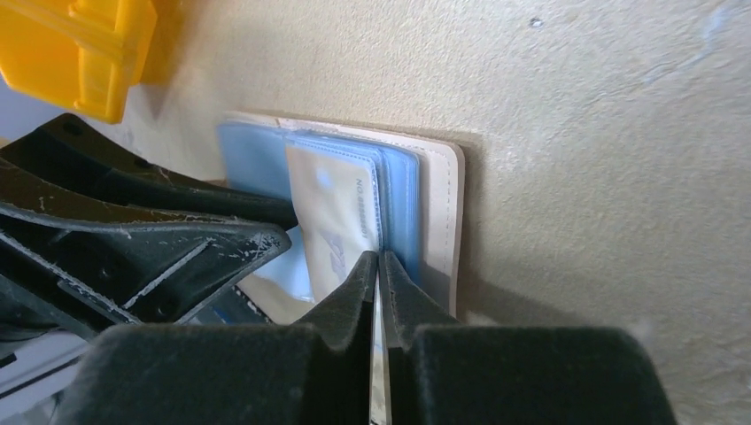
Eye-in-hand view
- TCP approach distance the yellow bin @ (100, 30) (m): 0.118
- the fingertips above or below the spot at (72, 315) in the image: above
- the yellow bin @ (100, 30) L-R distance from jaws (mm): left by 145
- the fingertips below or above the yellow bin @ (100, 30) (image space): below
